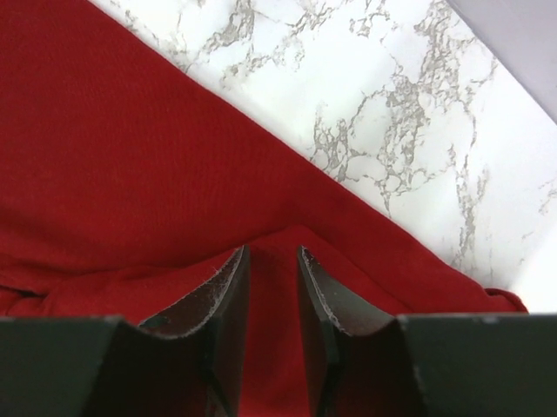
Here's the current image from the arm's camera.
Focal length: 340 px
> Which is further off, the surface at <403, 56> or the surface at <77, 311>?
surface at <403, 56>
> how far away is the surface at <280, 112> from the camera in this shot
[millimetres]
171
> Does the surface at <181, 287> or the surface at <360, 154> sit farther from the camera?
surface at <360, 154>
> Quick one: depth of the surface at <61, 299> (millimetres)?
142
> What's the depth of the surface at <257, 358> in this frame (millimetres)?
160
